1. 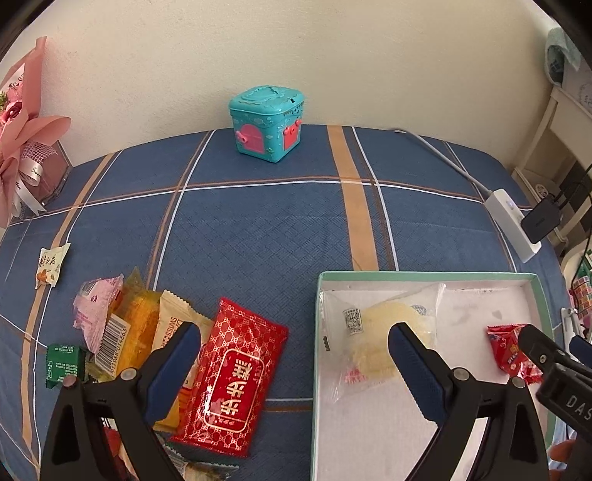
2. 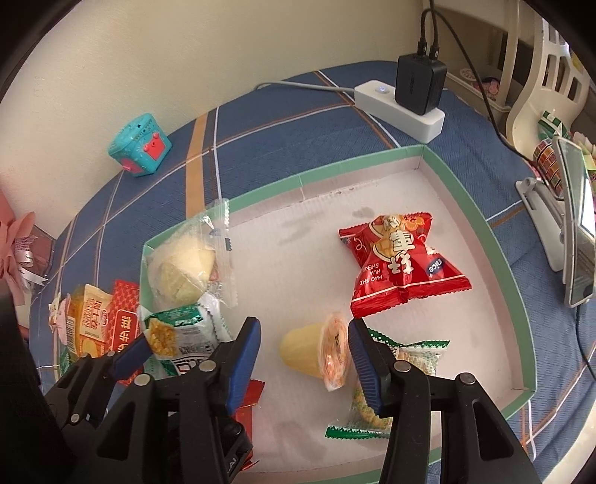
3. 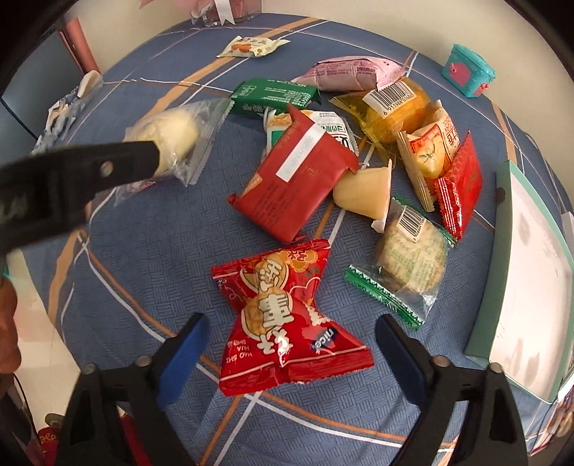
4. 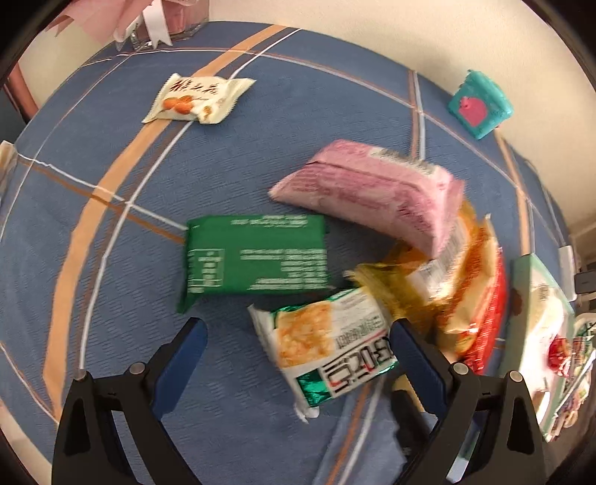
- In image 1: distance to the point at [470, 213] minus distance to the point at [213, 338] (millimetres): 119
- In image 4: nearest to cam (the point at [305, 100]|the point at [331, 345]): point at [331, 345]
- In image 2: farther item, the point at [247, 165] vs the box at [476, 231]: point at [247, 165]
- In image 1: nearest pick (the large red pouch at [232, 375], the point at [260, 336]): large red pouch at [232, 375]
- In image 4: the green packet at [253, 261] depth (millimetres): 108
